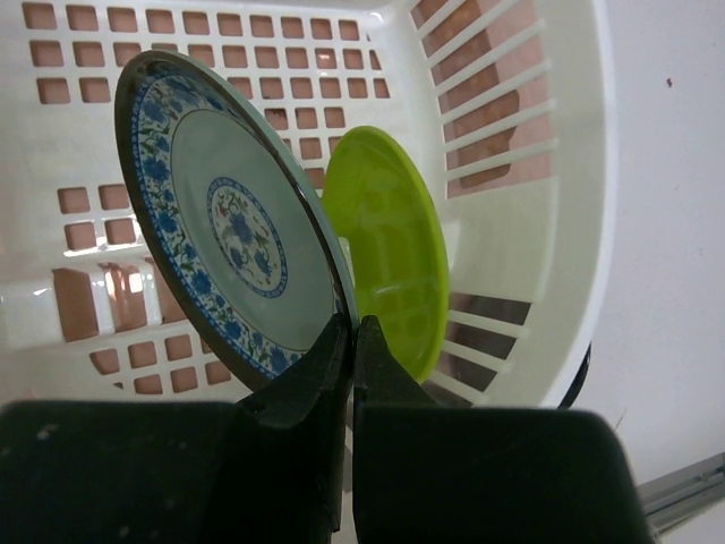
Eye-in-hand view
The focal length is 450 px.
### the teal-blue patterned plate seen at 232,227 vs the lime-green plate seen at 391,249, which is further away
the lime-green plate

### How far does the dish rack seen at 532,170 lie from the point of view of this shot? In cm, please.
26.7 centimeters

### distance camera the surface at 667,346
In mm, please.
493 millimeters

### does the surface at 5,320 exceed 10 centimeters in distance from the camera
yes

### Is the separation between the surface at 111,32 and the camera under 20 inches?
yes

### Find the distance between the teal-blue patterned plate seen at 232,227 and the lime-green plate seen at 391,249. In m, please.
0.097 meters

